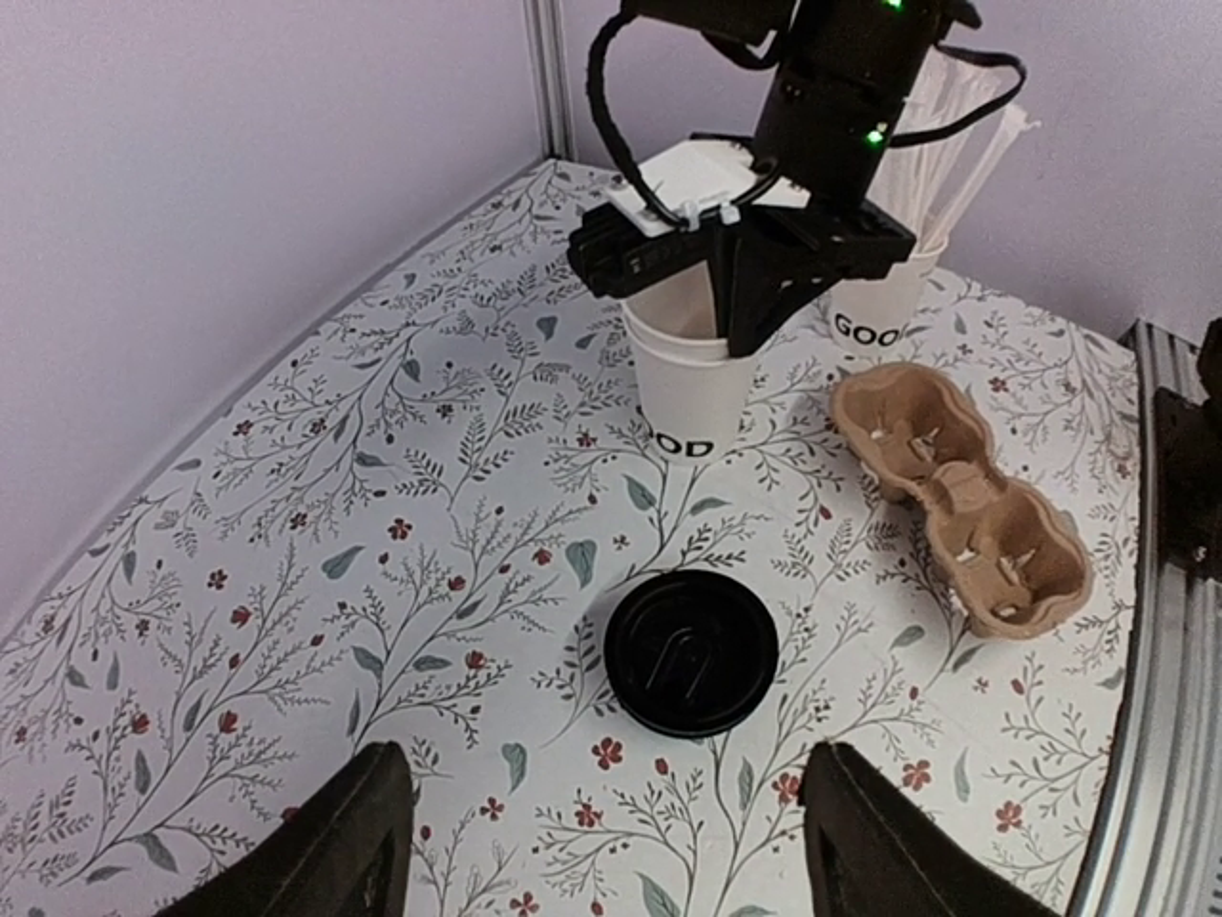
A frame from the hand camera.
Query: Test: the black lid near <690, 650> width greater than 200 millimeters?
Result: No
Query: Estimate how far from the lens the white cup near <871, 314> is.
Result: Approximately 462 millimeters
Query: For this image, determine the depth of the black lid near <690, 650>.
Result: Approximately 333 millimeters
